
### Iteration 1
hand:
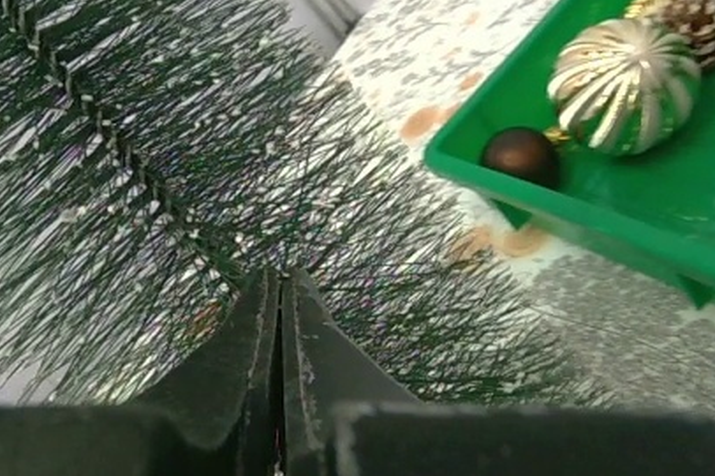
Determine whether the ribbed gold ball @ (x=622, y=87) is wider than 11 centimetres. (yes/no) No.

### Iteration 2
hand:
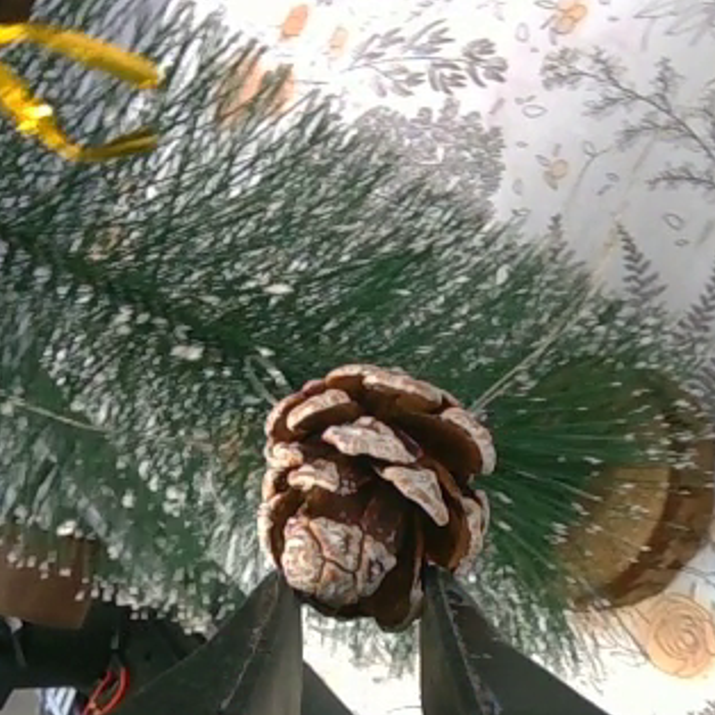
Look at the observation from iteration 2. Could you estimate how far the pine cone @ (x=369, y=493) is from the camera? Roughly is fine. Approximately 13 centimetres.
